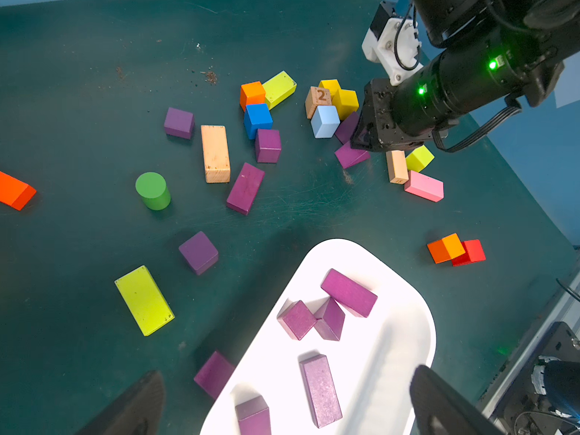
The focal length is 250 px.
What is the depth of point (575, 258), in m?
0.455
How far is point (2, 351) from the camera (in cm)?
21.7
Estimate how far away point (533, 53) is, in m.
0.165
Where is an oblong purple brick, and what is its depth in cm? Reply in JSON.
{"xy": [339, 286], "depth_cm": 29.7}
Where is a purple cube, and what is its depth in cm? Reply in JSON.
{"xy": [198, 251], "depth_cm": 25.6}
